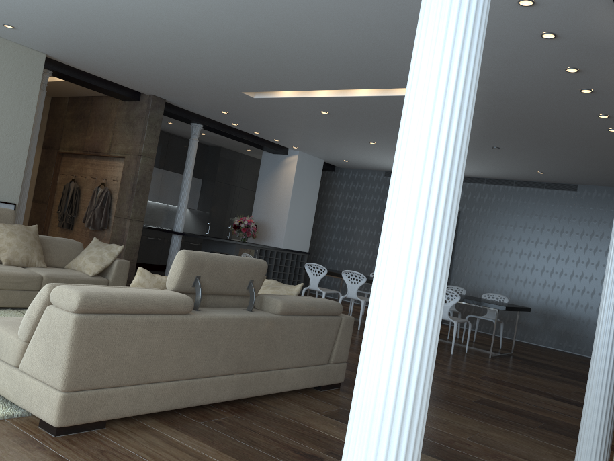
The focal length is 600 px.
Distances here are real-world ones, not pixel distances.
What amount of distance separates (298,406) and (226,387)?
0.62m

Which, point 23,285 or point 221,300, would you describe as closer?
point 221,300

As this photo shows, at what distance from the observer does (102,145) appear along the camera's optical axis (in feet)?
32.3

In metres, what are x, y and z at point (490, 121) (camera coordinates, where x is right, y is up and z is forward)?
(2.29, 1.36, 7.43)

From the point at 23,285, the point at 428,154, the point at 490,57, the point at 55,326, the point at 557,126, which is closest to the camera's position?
the point at 428,154

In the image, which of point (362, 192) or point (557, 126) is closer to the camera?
point (557, 126)

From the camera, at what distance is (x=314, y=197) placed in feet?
42.6

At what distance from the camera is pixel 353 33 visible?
5221mm

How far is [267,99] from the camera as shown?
27.0 feet

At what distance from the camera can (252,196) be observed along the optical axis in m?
14.7

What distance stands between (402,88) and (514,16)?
7.67ft

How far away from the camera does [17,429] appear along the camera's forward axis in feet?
9.29

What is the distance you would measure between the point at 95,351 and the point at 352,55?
13.1ft

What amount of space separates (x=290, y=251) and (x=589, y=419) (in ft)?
30.0

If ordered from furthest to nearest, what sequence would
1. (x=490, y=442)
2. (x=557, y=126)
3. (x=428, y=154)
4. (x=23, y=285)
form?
(x=557, y=126)
(x=23, y=285)
(x=490, y=442)
(x=428, y=154)

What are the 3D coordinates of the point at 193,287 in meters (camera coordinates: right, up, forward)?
(-0.70, -0.35, 3.66)

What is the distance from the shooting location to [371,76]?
6.41 meters

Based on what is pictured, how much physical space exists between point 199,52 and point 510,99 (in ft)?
11.3

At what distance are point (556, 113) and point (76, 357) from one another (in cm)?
573

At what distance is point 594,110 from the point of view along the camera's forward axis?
20.6 ft

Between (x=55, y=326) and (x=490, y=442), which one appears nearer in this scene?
(x=55, y=326)

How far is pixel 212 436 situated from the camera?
3.20 metres

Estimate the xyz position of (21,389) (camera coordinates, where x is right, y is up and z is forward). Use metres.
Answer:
(-1.44, -0.80, 2.99)
